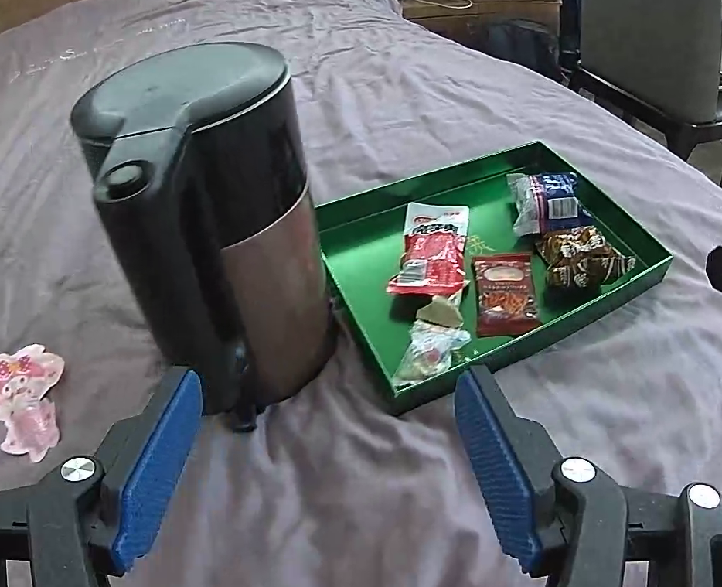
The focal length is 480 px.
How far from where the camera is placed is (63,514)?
0.198 ft

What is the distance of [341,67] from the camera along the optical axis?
0.766 metres

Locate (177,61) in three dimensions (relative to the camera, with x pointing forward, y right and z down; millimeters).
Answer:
(244, -109, -138)

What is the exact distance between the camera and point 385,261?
445 mm

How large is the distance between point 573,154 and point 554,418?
364 millimetres

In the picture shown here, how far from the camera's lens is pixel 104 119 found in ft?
0.660

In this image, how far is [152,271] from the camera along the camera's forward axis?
176mm

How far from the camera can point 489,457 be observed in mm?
94

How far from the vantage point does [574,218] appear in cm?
43.0

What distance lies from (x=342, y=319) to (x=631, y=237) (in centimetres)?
30.2

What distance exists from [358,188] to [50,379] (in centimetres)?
36.8

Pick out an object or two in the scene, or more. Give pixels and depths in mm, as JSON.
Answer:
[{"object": "pink cartoon-character packet", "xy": [21, 396], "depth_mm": 326}]

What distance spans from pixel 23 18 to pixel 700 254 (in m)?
2.031

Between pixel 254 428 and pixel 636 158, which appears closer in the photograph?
pixel 254 428

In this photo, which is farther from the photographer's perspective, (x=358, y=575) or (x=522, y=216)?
(x=522, y=216)

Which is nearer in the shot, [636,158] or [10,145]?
[636,158]

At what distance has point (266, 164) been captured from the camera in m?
0.239

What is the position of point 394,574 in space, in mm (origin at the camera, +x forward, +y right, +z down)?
(247, 23, 167)
